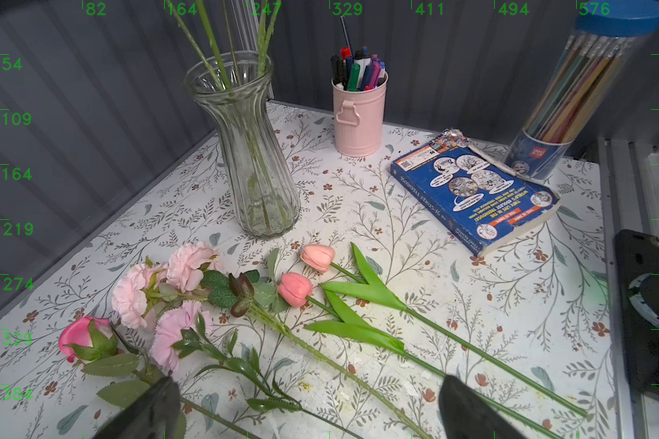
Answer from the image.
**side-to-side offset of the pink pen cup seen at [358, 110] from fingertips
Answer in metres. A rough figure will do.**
0.09 to the right

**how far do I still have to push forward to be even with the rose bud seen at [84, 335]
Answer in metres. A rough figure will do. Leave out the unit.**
0.17

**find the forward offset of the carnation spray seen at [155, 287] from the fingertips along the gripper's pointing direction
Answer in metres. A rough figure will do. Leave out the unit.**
0.21

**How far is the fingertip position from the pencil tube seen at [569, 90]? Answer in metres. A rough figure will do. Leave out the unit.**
0.44

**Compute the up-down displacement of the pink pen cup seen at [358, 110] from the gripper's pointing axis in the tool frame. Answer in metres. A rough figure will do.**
0.06 up

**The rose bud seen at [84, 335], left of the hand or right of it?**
left

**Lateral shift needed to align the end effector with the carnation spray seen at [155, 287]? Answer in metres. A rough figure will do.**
0.19 to the left

